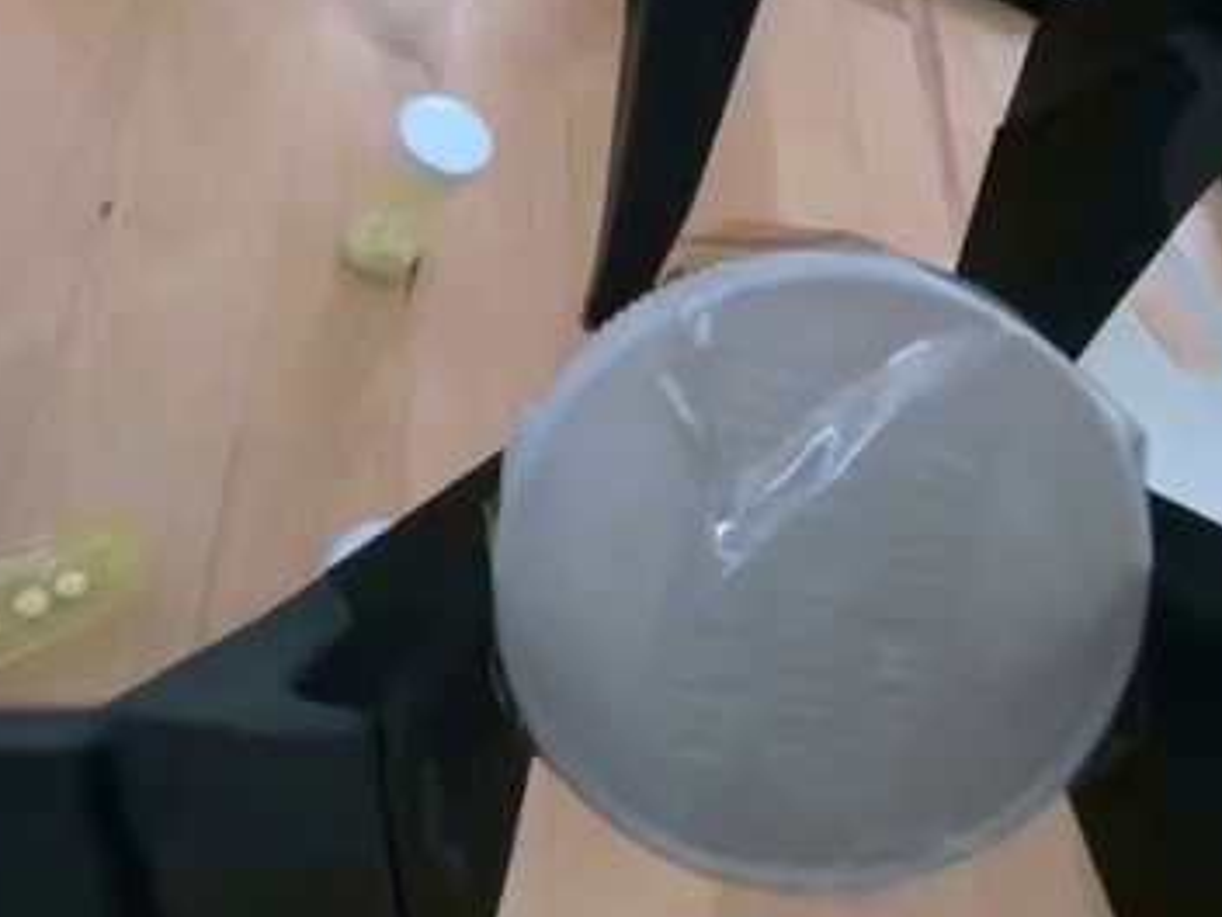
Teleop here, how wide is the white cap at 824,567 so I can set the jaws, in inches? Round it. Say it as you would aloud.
Two inches.
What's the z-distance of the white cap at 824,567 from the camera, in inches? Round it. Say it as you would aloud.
Three inches.
